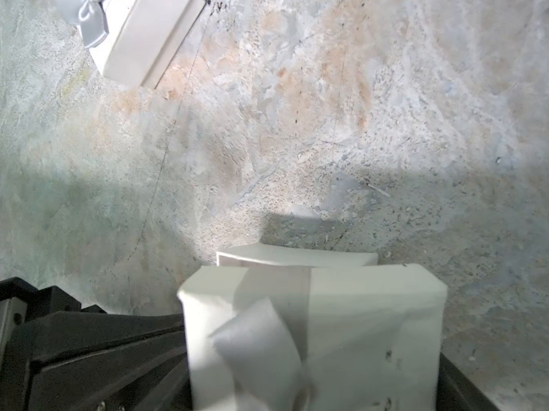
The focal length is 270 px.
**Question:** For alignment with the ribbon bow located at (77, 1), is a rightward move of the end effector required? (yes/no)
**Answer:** No

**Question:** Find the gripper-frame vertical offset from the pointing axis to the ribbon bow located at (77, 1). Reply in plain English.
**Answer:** The up/down move of the end effector in its own frame that lines it up with the ribbon bow located at (77, 1) is 122 mm up.

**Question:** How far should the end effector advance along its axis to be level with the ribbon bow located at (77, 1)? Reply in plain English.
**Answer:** For the fingertips to be even with the ribbon bow located at (77, 1), the arm must advance 145 mm.

